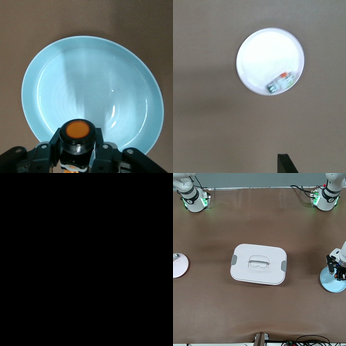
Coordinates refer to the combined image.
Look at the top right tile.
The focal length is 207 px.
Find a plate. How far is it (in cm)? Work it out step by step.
Pixel: (264, 52)
Opposite edges: (236, 61), (304, 61)
Span in pixels = 304 - 236 = 68 px
True span ~ 18.8 cm
Distance = focal length * true span / span in pixels = 207 * 18.8 / 68 = 57.2 cm
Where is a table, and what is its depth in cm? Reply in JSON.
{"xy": [216, 167], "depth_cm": 67.5}
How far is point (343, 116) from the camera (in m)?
0.604
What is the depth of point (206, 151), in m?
0.664
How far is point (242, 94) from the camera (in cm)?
61.3
